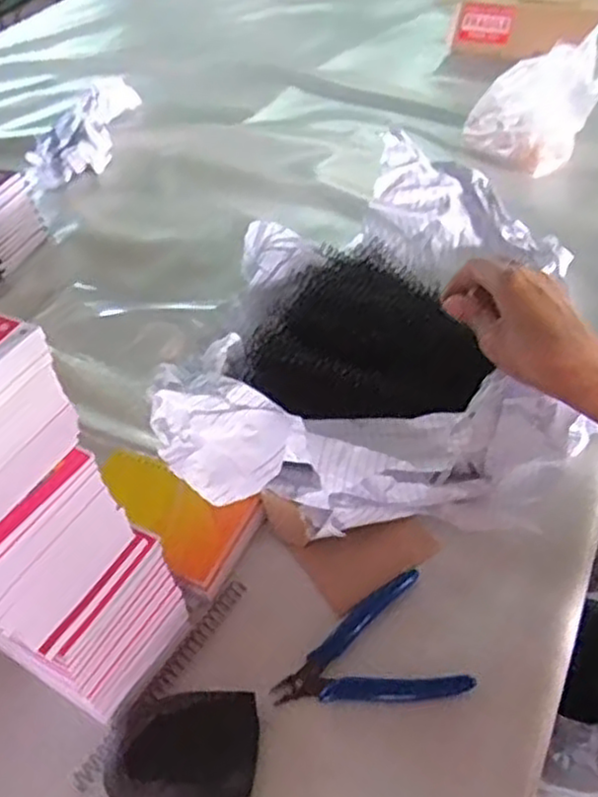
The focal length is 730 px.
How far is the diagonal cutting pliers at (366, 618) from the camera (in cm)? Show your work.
Edges: (273, 687), (475, 687)
Physical size parallel to the image plane ≈ 13.3 cm
Size in pixels = 475 − 273 = 202 px
Depth = focal length × physical size / size in pixels = 730 × 13.3 / 202 = 48.1 cm
